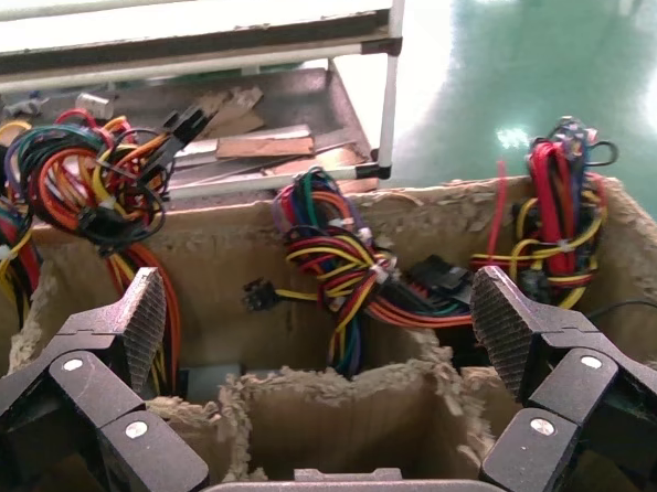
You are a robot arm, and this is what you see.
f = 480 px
The range from the camera to the spot at pixel <329, 396> is 19.1 centimeters.
The depth of the spot at pixel <193, 92> minus the depth of the spot at pixel <473, 406> comes out to 127.9 centimeters.
The distance between the lens and the spot at pixel <353, 191> is 110.8 centimeters.
